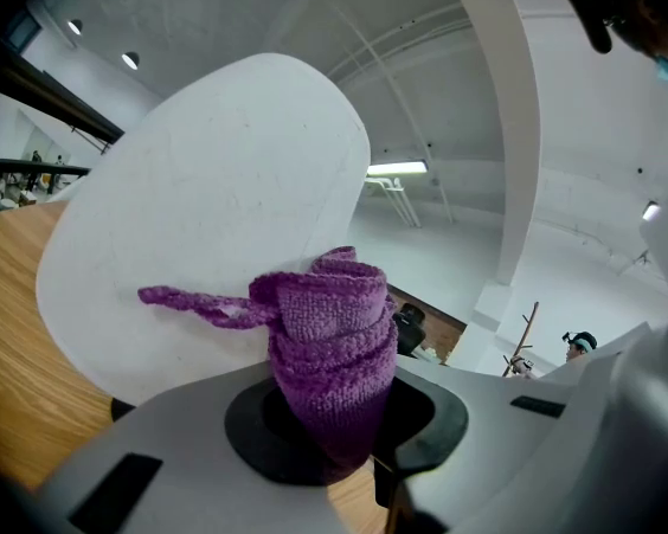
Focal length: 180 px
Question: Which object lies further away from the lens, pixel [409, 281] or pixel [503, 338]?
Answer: Between pixel [503, 338] and pixel [409, 281], the one that lies farther from the camera is pixel [409, 281].

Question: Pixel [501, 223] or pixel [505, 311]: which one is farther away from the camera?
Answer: Of pixel [501, 223] and pixel [505, 311], the one farther from the camera is pixel [501, 223].

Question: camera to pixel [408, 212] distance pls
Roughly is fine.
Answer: From where the picture was taken, pixel [408, 212] is about 3.3 m away.

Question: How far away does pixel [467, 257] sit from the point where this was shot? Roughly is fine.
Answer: Pixel [467, 257] appears at a camera distance of 2.7 m.

